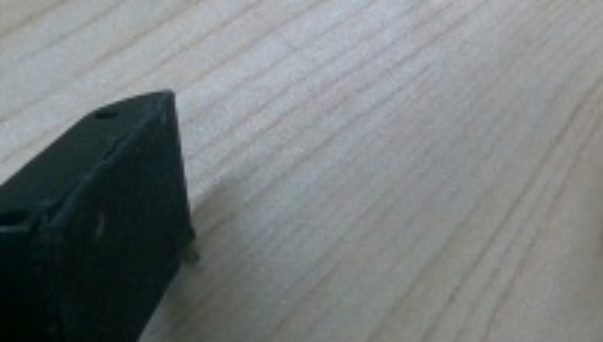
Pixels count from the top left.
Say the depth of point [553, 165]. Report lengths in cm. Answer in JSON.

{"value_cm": 10.3}

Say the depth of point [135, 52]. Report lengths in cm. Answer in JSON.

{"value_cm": 12.0}

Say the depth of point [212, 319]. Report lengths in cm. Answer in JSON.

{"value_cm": 10.0}

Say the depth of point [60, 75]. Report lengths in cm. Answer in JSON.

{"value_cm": 12.0}

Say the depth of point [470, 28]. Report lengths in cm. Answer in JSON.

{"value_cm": 11.4}

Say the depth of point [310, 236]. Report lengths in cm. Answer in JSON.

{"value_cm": 10.3}

